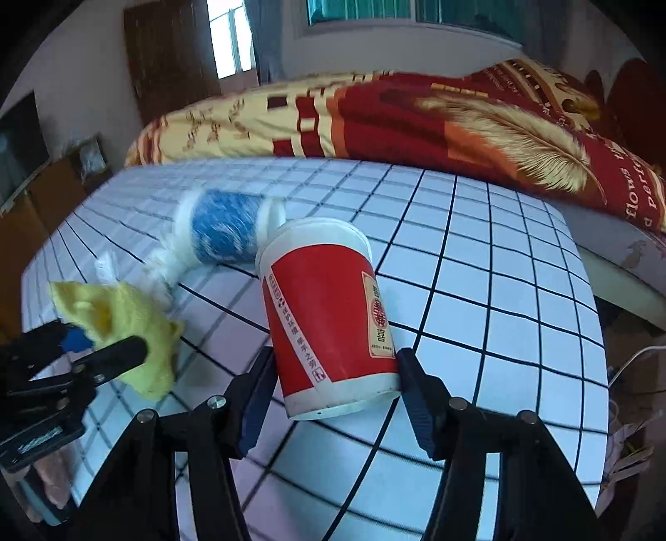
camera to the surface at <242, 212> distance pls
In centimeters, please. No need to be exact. 18
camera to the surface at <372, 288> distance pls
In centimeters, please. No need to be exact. 11
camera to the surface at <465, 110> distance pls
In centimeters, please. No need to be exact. 28
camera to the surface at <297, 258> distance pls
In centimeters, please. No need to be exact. 10
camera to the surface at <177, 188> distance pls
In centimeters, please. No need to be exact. 37
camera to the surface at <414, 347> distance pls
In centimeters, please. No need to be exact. 15
